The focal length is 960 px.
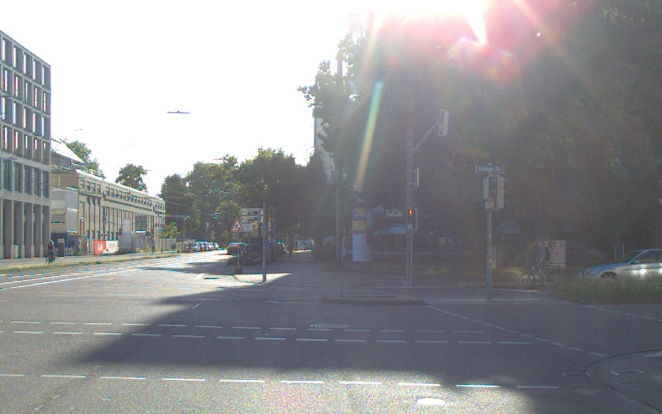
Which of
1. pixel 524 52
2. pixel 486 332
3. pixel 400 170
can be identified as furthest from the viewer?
pixel 400 170

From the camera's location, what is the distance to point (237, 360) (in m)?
13.3

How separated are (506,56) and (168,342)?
31.1 m

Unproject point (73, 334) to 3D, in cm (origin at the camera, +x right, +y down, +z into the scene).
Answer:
(-433, 205, 1614)

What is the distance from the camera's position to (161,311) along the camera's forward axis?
837 inches

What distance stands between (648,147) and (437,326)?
28.2 metres

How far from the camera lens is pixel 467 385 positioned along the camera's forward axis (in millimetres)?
11196

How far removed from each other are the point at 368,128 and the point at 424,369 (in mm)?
37155

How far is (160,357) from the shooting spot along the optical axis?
1356 centimetres

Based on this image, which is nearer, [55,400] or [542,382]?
[55,400]

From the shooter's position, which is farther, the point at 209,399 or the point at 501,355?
the point at 501,355

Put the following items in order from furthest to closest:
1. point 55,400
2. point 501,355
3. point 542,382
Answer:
1. point 501,355
2. point 542,382
3. point 55,400

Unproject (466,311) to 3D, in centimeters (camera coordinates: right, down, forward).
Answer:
(313, 229, 2211)

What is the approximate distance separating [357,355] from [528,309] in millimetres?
9661

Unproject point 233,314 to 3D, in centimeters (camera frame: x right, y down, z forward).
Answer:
(-216, 225, 2107)

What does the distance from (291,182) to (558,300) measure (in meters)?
52.4

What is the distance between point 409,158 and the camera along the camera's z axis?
40.8m

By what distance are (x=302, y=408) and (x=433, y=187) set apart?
35.9 meters

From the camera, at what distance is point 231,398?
990 centimetres

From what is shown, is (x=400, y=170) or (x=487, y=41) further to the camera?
(x=400, y=170)

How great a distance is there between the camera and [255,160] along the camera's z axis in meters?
79.5

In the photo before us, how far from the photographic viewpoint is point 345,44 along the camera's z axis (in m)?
51.6

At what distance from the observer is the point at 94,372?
1164 centimetres
